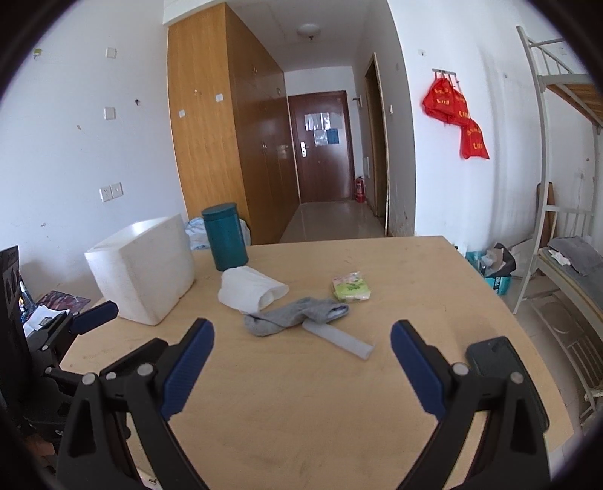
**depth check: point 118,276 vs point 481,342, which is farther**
Point 118,276.

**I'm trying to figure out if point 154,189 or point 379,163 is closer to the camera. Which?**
Point 154,189.

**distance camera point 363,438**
168 millimetres.

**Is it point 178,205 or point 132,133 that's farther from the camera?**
Point 178,205.

